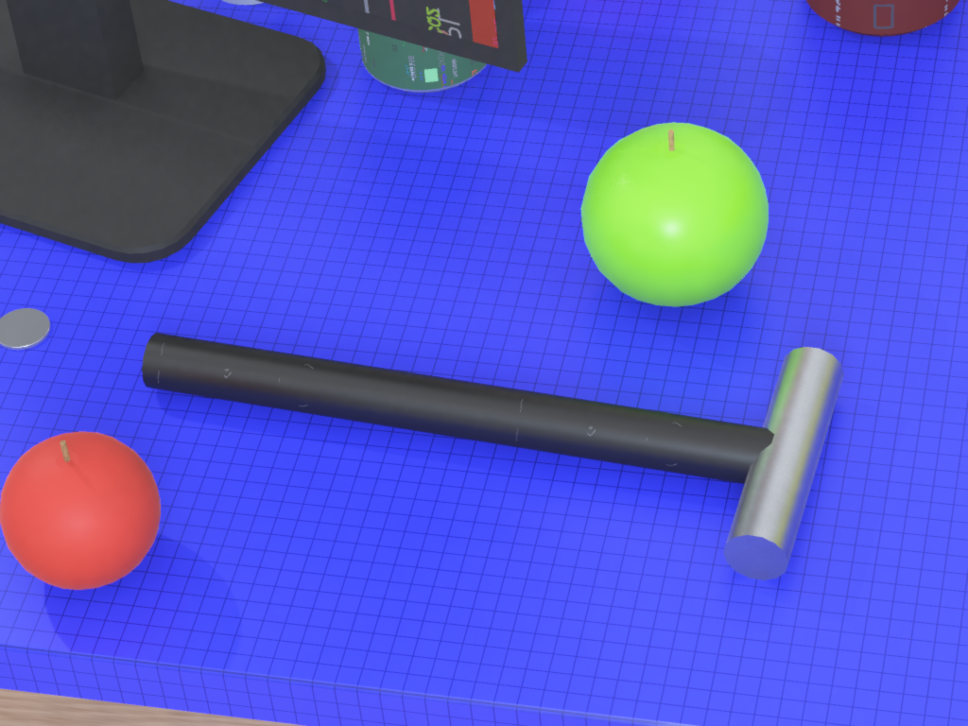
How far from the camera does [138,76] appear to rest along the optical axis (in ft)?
4.774

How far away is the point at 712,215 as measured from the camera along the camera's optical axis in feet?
4.173

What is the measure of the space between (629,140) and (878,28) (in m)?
0.199

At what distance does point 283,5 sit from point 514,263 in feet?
0.515

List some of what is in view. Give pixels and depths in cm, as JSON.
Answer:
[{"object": "coin", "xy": [24, 328], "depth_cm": 134.4}]

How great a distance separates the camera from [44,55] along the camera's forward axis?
1446 mm

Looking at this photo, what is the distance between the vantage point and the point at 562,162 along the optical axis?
1400mm

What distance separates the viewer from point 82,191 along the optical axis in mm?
1397

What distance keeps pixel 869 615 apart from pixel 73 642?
0.323 meters

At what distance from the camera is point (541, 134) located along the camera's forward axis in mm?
1415

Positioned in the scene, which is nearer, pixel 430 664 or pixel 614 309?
pixel 430 664

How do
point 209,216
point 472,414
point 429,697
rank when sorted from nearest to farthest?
1. point 429,697
2. point 472,414
3. point 209,216

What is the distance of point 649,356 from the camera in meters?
1.303

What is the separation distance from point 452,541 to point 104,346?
0.669 ft

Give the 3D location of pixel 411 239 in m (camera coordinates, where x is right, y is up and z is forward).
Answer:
(-0.033, 0.057, 1.369)

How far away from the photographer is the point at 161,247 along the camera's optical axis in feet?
4.483

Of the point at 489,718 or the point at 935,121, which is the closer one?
the point at 489,718

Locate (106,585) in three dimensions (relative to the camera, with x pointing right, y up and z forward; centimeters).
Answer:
(-15.7, -9.3, 123.2)
